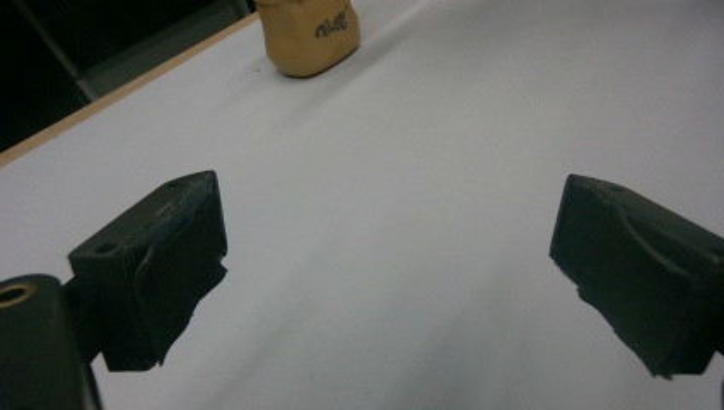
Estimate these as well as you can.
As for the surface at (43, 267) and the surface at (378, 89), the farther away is the surface at (378, 89).
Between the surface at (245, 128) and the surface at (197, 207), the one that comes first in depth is the surface at (197, 207).
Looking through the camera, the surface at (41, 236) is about 23.9 cm away.
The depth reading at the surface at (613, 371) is 12.0 cm.
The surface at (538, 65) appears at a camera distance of 25.5 cm.
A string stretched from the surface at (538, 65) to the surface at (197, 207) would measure 25.3 cm.
